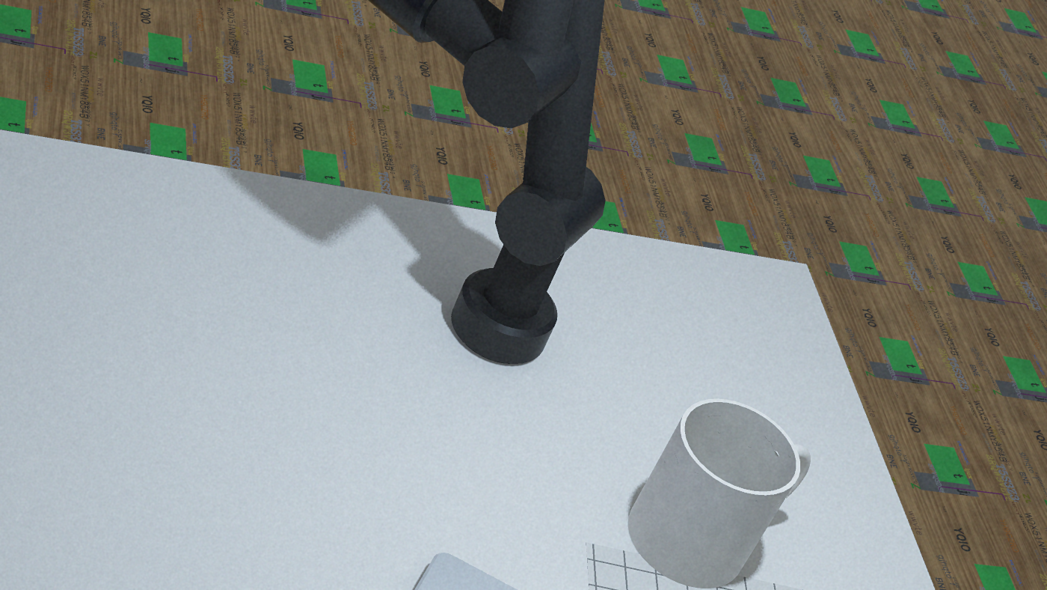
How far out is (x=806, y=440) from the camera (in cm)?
144.2

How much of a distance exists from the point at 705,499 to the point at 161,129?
1659 mm

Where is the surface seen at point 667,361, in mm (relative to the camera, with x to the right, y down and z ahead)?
(111, 51, 1457)

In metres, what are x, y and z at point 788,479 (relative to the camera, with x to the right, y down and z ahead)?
(0.178, 0.124, 1.268)

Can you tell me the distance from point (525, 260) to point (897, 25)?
8.463 ft

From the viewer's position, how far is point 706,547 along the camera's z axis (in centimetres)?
125.9

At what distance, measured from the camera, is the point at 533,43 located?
3.998 ft

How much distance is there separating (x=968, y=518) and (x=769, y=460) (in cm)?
147.3

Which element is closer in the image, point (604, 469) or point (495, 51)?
point (495, 51)

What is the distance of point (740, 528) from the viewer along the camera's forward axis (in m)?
1.25

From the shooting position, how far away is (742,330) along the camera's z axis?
4.984 ft

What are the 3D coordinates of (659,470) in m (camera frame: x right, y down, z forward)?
(0.092, 0.118, 1.270)

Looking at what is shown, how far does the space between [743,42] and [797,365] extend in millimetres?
2058

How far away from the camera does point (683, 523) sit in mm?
1254

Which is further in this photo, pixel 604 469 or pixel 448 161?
pixel 448 161

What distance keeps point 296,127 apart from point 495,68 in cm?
164.9

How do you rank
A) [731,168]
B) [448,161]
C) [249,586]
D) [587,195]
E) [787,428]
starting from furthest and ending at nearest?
[731,168] → [448,161] → [787,428] → [587,195] → [249,586]

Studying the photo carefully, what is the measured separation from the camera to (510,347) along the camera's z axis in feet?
4.51

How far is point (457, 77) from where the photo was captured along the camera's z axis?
308.1cm

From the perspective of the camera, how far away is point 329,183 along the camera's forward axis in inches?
108.66

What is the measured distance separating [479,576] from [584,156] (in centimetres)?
30.0

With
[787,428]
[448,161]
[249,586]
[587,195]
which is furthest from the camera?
[448,161]
